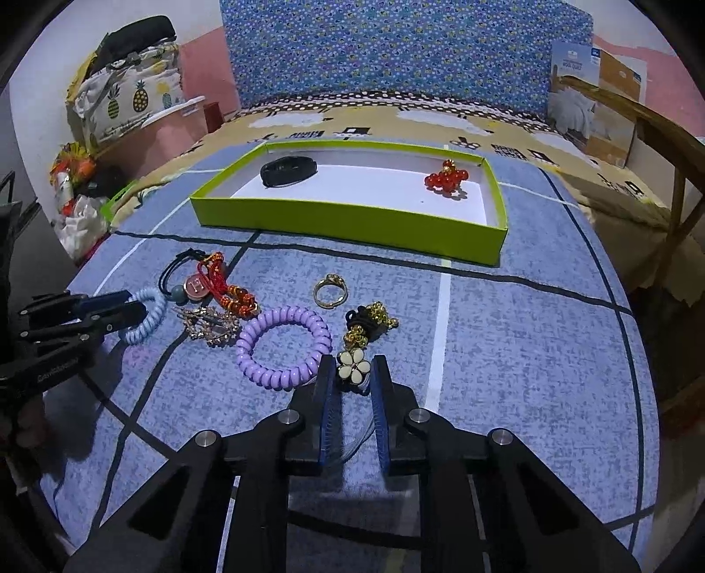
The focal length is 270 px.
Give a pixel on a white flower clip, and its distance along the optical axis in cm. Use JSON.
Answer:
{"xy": [354, 367], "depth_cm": 12.6}

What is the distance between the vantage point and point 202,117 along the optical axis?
927mm

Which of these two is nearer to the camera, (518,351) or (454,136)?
(518,351)

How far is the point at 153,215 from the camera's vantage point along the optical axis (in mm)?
277

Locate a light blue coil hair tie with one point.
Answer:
[152, 316]

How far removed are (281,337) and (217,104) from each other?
1547mm

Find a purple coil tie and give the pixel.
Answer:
(284,348)

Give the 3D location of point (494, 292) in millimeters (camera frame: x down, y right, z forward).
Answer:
(-2, 94, 161)

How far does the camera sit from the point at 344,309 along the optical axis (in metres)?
0.161

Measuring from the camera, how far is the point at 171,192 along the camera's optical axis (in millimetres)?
319

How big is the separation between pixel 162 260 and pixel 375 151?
0.256 m

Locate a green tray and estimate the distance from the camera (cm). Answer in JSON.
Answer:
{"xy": [353, 221], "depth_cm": 18.7}

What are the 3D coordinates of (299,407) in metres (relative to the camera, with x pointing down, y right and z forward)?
(0.036, -0.016, 0.081)

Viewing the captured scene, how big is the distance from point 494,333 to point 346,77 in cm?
141.8

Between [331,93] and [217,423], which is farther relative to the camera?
[331,93]

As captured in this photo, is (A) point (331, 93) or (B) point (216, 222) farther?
(A) point (331, 93)

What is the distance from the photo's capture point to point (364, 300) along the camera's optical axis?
164mm

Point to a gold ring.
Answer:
(331, 291)

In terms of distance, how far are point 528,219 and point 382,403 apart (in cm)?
23.8

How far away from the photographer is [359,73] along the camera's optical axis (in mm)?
1001

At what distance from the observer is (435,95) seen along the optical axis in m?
1.021

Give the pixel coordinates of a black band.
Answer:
[289,171]

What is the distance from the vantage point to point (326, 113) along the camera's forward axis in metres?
0.837
